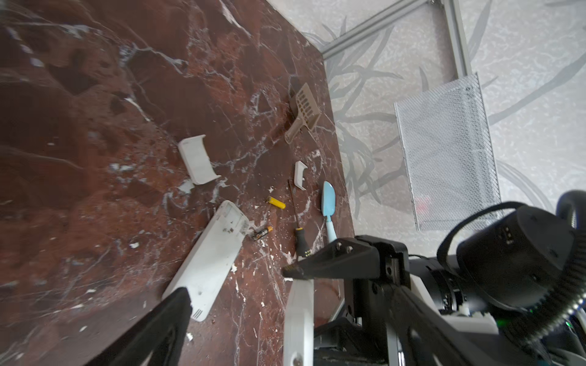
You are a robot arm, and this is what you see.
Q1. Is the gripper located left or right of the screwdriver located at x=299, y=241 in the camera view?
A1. left

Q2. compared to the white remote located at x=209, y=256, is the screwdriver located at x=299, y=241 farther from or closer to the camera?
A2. farther

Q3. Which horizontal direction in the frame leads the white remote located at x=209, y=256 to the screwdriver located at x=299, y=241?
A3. right

